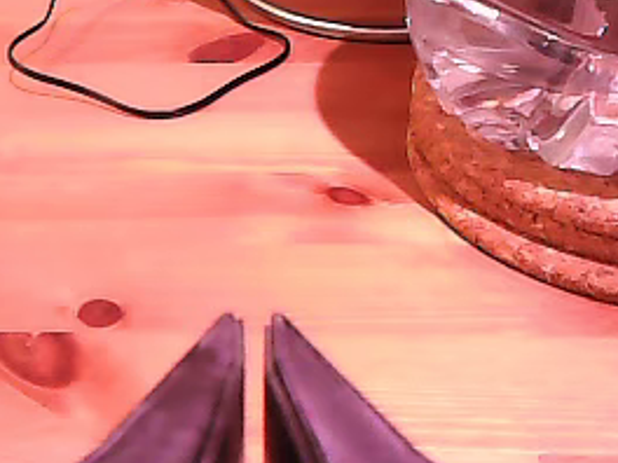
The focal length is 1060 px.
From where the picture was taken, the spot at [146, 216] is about 41 cm away.
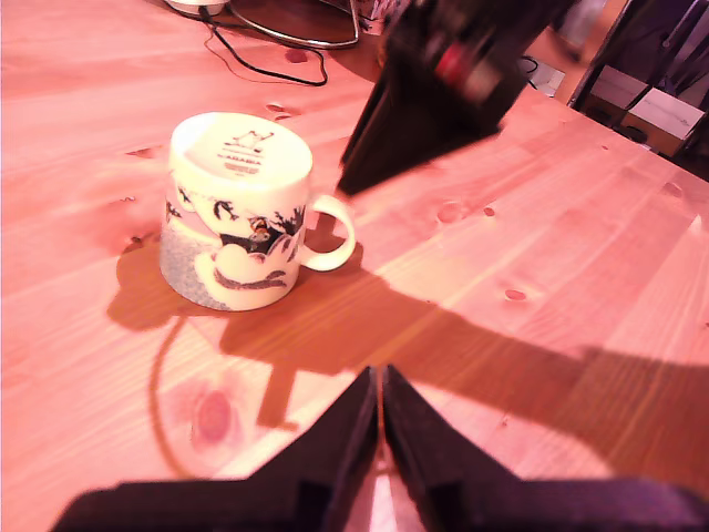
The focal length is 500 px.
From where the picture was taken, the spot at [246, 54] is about 56 cm away.
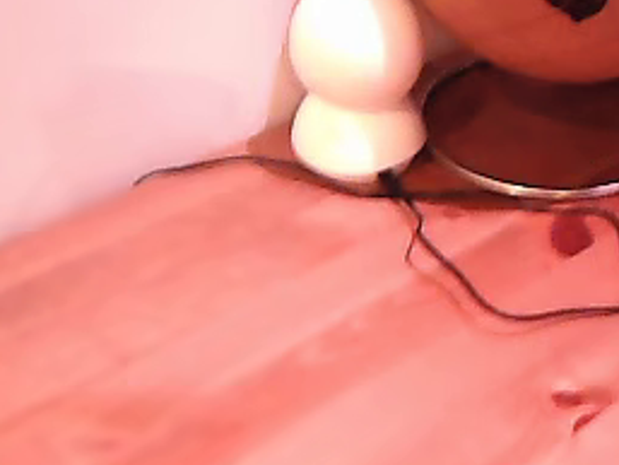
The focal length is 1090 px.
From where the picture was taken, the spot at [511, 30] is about 63 cm away.
